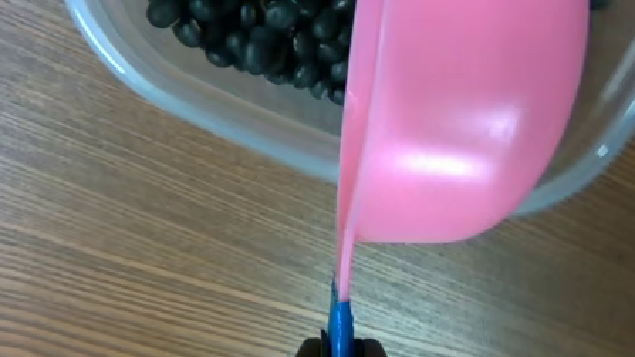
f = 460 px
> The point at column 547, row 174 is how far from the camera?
About 13.8 centimeters.
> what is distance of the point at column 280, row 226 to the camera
About 22.0 centimeters.
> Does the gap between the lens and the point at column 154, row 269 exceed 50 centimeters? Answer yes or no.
No.
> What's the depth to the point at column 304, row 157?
About 12.9 centimeters.
